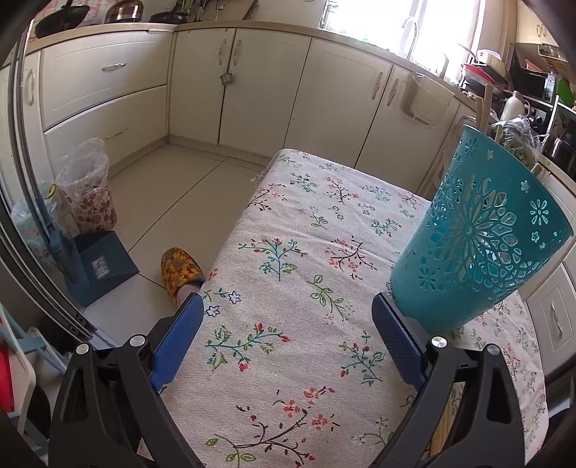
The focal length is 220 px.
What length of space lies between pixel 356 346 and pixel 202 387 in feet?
0.357

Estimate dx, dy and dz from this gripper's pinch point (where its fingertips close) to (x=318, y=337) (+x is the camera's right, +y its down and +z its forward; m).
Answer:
(0.022, 0.038, 0.011)

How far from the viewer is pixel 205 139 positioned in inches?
43.99

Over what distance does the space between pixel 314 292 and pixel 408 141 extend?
101.1cm

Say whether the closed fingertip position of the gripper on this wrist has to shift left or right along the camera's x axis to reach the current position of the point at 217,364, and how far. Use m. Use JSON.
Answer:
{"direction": "left", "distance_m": 0.041}

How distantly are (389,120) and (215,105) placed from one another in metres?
0.865

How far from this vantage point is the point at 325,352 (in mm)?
133

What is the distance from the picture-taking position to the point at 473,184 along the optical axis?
0.102 meters

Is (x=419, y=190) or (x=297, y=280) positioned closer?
(x=297, y=280)

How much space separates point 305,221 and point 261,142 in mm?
972

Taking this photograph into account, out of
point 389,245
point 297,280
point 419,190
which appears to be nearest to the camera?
point 297,280

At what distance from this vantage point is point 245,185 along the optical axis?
3.360 feet

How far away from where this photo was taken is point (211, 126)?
1059 mm

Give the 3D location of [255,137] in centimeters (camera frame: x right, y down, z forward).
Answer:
(-16.1, -49.5, 105.7)

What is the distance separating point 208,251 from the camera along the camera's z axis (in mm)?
710

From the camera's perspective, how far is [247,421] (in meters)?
0.089

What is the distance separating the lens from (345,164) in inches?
40.90

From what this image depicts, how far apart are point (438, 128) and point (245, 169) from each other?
3.302 feet

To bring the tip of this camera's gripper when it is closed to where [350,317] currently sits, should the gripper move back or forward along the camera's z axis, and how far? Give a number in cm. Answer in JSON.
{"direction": "forward", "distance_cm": 2.9}

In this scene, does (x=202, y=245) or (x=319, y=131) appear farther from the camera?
(x=319, y=131)

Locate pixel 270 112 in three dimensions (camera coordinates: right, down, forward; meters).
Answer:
(-0.079, -0.587, 0.952)

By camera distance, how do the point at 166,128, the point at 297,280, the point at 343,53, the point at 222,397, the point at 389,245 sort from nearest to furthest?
1. the point at 222,397
2. the point at 297,280
3. the point at 389,245
4. the point at 343,53
5. the point at 166,128

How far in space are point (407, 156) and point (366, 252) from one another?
94.7 centimetres

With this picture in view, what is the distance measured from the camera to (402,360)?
0.072m

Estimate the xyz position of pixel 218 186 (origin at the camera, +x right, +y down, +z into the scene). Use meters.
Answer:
(-0.315, -0.218, 0.973)

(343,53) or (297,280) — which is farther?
(343,53)

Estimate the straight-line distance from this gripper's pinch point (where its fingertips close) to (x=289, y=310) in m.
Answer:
0.029
